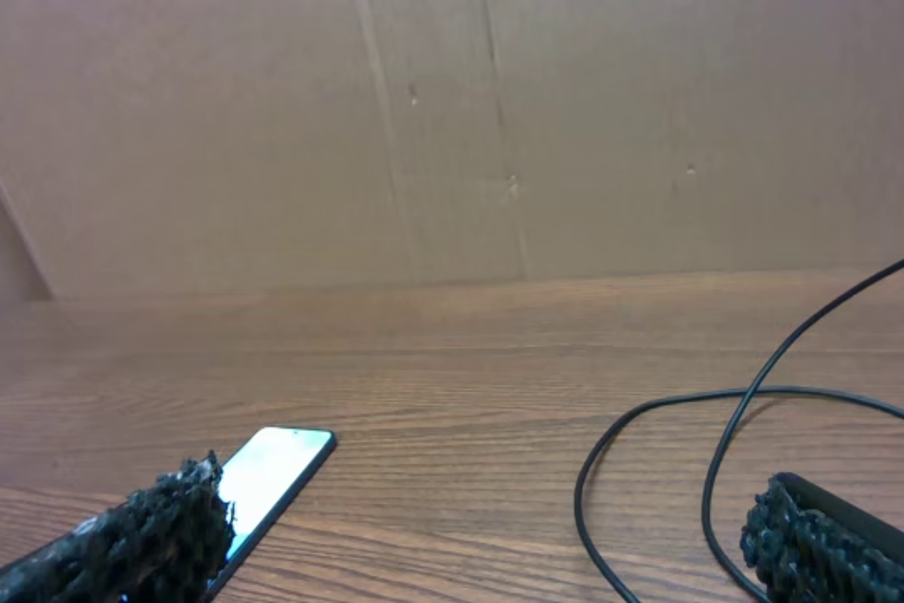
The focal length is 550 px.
By how much, and which way, is the phone at 268,469 off to the side of the gripper? In cm, please.
=> 17.1 left
Could you estimate how far the phone at 268,469 is from the camera? In cm, please.
=> 39.6
